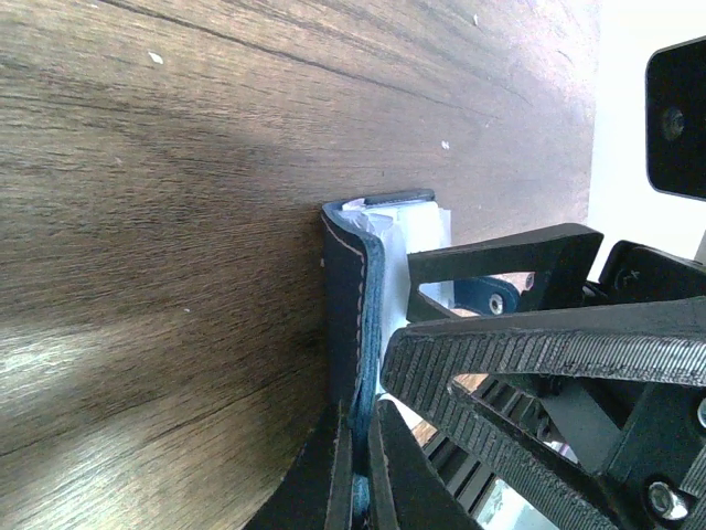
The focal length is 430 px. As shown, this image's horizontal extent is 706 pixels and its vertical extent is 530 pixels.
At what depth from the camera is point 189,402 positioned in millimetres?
111

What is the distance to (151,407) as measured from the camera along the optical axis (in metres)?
0.10

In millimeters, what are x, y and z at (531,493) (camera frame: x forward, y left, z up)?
(94, -38, -49)

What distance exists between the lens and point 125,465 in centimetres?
9.9

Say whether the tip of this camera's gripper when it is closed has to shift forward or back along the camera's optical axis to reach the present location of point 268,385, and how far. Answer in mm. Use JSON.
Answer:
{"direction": "forward", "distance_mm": 39}

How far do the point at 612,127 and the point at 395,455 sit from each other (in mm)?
688

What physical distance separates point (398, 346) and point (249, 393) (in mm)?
57

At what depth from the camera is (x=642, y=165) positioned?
59.8 cm

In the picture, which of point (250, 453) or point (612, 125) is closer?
point (250, 453)

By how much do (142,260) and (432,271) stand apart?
0.09 metres

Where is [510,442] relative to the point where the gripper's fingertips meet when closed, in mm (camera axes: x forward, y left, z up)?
(-1, -33, -3)

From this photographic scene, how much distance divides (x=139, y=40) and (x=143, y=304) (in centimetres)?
5.8

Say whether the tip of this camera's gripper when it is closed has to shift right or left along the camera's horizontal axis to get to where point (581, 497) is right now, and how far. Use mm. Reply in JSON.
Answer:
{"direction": "right", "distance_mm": 47}

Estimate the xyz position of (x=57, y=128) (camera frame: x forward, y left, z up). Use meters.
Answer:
(0.082, 0.058, 0.027)

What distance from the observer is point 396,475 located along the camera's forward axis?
0.198 ft

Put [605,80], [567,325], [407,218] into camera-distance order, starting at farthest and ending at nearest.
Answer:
[605,80]
[407,218]
[567,325]

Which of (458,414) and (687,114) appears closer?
(458,414)

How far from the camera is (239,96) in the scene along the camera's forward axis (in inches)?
4.54

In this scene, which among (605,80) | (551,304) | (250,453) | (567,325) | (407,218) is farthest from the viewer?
(605,80)

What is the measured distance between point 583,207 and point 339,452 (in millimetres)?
591

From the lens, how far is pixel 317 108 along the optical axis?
0.459 feet

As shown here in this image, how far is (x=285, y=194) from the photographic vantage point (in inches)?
5.19

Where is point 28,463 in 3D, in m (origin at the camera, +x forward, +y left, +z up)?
(0.083, 0.064, -0.038)

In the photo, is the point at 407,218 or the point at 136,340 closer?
the point at 136,340

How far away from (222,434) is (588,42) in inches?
22.89

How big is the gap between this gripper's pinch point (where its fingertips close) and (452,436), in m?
0.02

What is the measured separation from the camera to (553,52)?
376 mm
